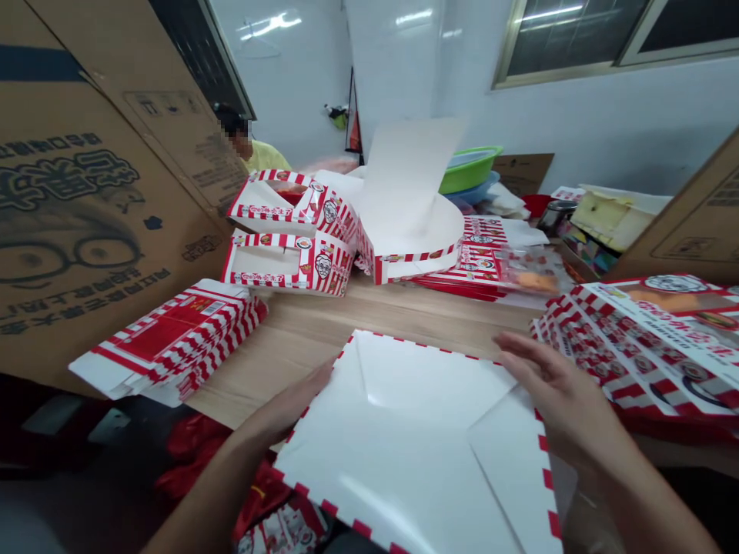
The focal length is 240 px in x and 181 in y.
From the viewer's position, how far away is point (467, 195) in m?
0.823

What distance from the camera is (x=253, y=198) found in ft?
1.730

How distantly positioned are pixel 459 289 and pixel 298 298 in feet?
1.296

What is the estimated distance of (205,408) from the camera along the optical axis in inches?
15.73

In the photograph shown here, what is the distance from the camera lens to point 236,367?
18.00 inches

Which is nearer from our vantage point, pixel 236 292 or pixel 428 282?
pixel 236 292

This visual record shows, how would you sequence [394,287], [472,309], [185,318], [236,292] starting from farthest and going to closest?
1. [394,287]
2. [472,309]
3. [236,292]
4. [185,318]

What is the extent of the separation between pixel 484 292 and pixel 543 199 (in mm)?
623

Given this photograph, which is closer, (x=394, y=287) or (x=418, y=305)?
(x=418, y=305)

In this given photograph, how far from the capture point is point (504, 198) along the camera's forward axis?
824 millimetres

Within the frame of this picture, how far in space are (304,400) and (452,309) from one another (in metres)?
0.391

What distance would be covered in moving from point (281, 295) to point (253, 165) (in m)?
1.249

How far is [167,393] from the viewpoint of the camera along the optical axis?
384 millimetres

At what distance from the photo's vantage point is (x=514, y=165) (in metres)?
1.682

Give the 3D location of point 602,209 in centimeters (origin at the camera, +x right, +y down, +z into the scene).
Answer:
(43.7, -17.0, 49.1)

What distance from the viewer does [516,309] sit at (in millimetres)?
538

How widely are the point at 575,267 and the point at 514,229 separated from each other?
8.42 inches

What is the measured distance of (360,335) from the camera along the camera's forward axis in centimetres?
32.3

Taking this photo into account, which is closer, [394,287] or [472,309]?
[472,309]

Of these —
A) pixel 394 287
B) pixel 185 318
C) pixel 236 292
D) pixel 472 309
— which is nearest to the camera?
pixel 185 318

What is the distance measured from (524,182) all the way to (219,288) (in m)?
2.092

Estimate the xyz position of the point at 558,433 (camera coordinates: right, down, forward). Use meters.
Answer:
(0.153, 0.170, 0.211)

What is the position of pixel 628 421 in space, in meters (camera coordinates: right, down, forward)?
(0.280, 0.209, 0.288)
